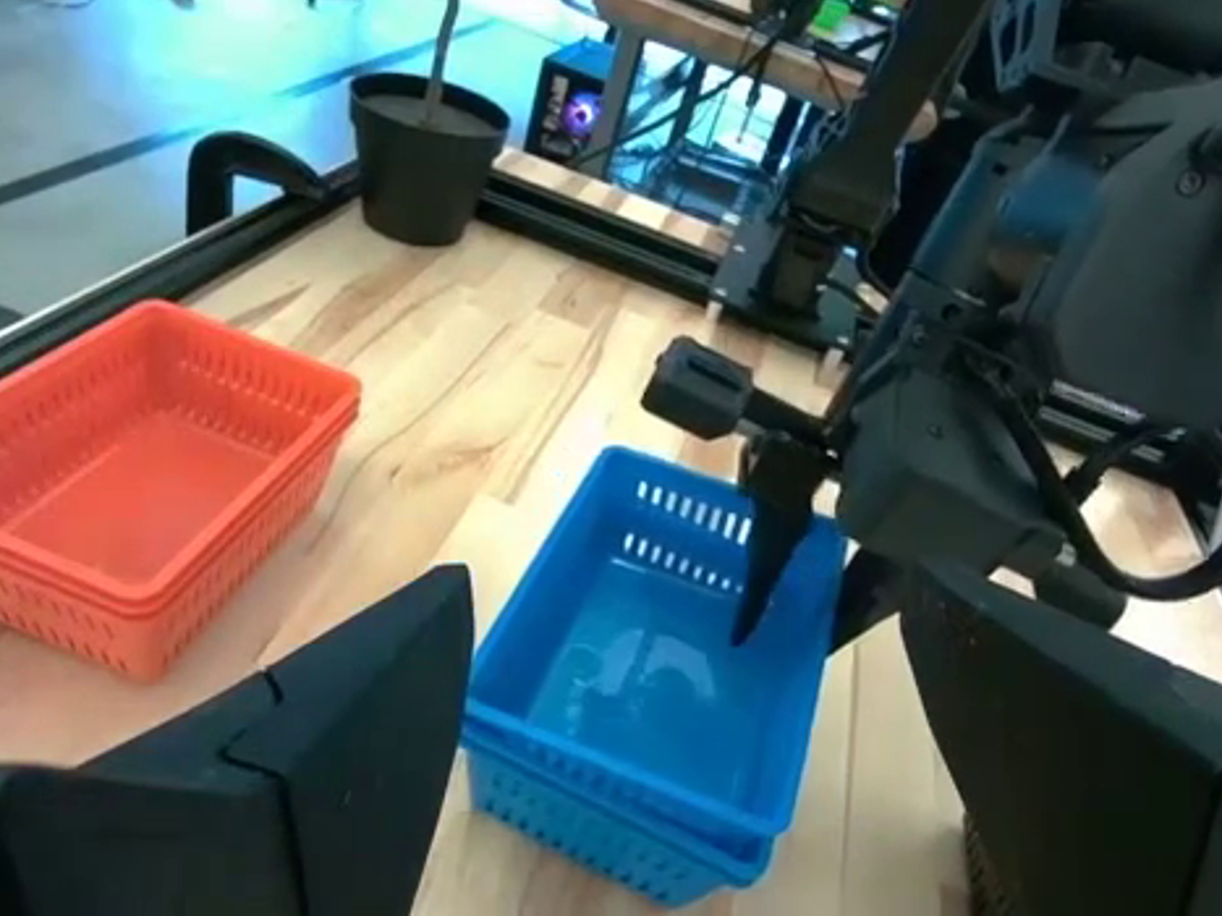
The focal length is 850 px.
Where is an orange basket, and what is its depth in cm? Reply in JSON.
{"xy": [92, 498], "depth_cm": 37.5}
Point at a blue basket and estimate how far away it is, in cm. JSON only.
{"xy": [658, 715], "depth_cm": 36.4}
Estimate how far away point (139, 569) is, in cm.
35.5
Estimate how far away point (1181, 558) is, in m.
0.631
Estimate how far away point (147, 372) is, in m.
0.407
